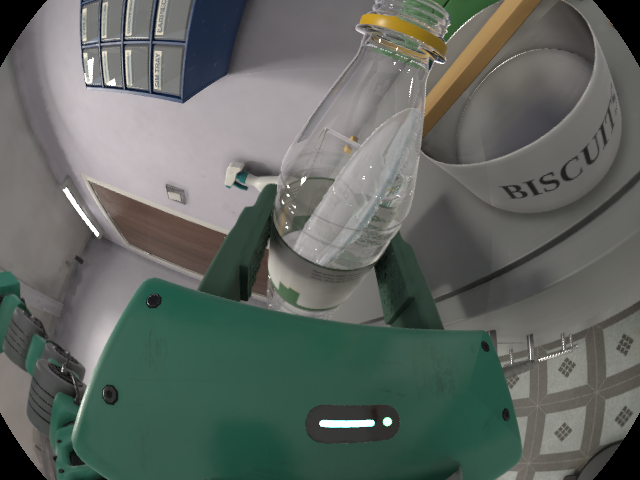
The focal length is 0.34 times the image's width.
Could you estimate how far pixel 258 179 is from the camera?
55.3cm

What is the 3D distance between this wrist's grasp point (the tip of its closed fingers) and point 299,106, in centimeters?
37.2

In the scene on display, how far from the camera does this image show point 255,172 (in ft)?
1.909

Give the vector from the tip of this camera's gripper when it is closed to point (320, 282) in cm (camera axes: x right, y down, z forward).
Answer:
(-0.5, 4.2, -4.5)

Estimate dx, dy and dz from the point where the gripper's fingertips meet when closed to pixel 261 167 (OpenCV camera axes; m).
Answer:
(-0.166, -0.176, 0.420)

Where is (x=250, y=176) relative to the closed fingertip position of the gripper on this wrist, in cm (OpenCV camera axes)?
(-19.1, -14.8, 40.6)

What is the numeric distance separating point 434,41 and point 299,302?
131 millimetres

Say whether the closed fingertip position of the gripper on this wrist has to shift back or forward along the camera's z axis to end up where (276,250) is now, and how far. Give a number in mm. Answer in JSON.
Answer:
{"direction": "back", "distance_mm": 40}

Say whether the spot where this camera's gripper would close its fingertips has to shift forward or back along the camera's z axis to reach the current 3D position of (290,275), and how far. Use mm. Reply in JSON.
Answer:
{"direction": "back", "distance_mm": 39}

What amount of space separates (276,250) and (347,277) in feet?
0.119

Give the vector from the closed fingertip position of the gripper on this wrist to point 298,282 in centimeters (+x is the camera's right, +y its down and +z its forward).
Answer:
(-1.6, 4.3, -3.9)

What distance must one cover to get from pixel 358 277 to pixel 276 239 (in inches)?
1.68

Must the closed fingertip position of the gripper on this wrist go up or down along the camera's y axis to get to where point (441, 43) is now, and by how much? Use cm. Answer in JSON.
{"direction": "up", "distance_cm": 3.4}

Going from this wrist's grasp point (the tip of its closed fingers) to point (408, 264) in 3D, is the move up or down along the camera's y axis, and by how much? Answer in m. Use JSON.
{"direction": "down", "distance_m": 0.034}

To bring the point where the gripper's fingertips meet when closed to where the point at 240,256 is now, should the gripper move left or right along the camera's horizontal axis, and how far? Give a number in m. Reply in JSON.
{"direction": "left", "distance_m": 0.033}

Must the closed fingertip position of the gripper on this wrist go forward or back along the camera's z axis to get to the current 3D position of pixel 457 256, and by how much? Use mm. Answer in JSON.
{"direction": "back", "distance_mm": 24}

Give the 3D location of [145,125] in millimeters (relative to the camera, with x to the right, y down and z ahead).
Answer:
(-520, -341, 442)

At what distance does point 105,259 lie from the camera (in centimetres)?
124.1

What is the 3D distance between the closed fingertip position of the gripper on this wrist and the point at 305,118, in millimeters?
376

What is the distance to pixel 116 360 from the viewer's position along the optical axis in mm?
25
